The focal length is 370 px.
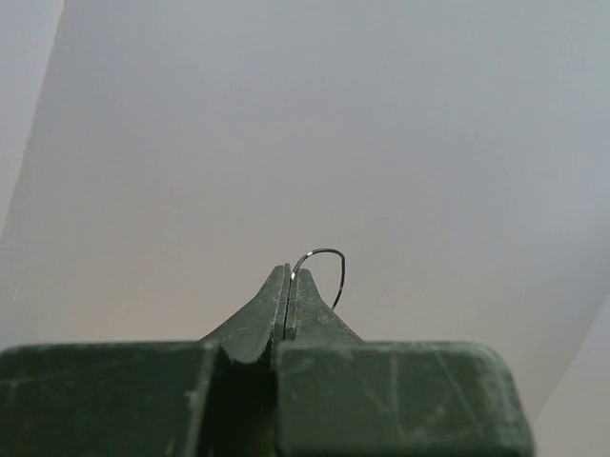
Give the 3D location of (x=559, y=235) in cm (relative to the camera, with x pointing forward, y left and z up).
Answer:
(78.0, -53.1, -0.4)

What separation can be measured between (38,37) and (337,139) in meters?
0.44

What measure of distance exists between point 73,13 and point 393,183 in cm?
54.8

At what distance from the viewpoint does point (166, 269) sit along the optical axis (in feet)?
2.10

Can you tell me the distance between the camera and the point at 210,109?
22.88 inches

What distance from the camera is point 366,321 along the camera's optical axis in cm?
74.5

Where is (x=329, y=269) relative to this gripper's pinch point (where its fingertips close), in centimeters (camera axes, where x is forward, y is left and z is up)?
(54.9, -4.6, -5.1)

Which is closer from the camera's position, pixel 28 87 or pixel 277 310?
pixel 277 310

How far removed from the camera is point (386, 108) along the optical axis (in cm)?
63.7

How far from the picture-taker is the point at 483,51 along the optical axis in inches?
25.44

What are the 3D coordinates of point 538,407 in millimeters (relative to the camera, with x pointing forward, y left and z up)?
(906, -566, -425)

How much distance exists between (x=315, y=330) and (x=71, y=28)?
2.042 feet

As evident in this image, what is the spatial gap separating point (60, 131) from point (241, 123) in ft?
0.88

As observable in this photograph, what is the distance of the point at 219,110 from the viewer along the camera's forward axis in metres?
0.58

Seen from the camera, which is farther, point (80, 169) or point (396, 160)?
point (396, 160)

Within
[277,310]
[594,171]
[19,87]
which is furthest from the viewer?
[594,171]

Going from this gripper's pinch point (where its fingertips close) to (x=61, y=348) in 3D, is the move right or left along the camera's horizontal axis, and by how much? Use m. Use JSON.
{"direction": "left", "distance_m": 0.017}

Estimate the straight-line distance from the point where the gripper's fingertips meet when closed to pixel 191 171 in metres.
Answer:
0.50

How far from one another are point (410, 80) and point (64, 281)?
67.1 centimetres

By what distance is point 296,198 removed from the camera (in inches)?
25.56

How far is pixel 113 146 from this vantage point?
1.868 ft

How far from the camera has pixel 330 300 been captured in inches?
28.20

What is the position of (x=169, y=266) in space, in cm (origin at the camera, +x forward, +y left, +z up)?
(63.8, 23.8, -5.5)

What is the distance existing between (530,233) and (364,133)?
42.0 cm

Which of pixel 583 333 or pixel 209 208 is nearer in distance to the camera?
pixel 209 208

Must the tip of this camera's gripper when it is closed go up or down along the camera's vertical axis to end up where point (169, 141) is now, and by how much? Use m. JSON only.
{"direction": "up", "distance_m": 0.162}

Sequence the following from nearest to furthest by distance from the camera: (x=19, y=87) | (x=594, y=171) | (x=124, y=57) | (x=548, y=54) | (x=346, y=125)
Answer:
1. (x=19, y=87)
2. (x=124, y=57)
3. (x=346, y=125)
4. (x=548, y=54)
5. (x=594, y=171)
